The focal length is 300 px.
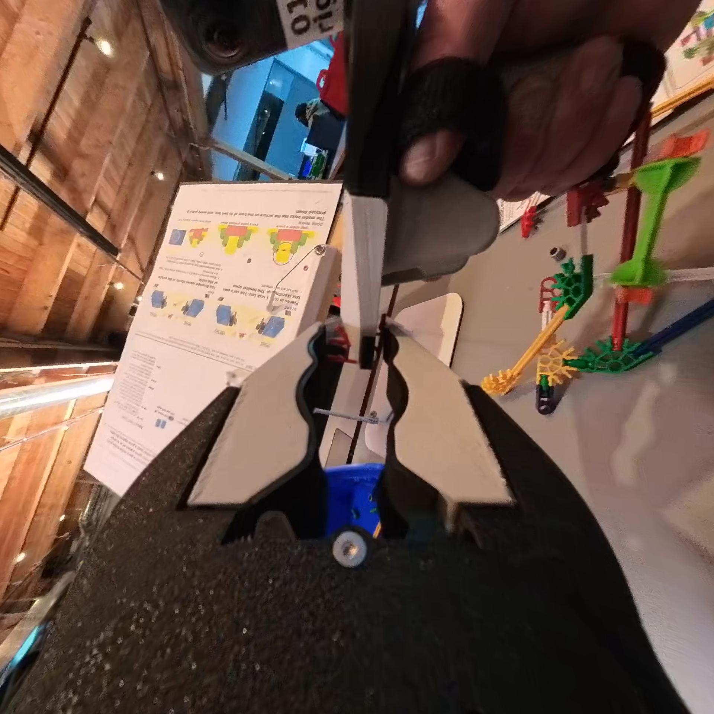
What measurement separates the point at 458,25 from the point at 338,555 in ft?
0.45

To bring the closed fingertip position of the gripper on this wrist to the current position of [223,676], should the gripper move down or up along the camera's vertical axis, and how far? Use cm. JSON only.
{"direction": "down", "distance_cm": 5.7}

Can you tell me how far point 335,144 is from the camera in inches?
105.62

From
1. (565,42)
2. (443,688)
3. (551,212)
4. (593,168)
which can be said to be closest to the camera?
(443,688)

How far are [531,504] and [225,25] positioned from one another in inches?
8.05

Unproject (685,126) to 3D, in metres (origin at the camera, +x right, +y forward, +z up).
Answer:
(0.219, 0.200, 0.153)

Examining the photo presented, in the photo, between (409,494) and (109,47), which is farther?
(109,47)

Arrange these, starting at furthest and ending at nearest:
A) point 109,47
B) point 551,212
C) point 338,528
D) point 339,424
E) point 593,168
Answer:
1. point 109,47
2. point 339,424
3. point 338,528
4. point 551,212
5. point 593,168

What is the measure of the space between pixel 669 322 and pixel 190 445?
0.827ft

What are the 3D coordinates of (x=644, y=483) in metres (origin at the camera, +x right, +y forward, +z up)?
(0.160, 0.167, -0.071)

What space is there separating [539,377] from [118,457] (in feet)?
1.63

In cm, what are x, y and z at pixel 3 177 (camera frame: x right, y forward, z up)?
(-273.4, 231.9, 139.2)

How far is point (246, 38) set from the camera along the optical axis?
13.4 centimetres

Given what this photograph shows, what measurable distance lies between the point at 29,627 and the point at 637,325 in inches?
313.06

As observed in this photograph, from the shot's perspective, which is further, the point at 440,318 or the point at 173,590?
the point at 440,318

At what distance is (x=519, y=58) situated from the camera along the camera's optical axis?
0.10m

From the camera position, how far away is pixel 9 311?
11.030ft

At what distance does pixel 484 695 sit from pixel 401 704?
0.41 inches

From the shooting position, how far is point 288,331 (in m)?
0.33

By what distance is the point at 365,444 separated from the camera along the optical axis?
47.7 cm

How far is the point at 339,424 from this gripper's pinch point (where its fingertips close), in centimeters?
47.4

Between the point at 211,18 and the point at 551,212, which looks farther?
the point at 551,212

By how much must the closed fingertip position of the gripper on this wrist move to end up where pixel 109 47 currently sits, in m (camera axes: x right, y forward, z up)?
(-2.690, 3.100, 3.341)

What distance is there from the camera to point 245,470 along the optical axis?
6.8 centimetres

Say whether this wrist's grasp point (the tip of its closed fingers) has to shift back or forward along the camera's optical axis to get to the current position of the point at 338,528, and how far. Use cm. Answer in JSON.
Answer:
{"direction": "forward", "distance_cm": 29.2}

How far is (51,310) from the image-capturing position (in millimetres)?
4071

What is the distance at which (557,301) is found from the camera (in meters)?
0.19
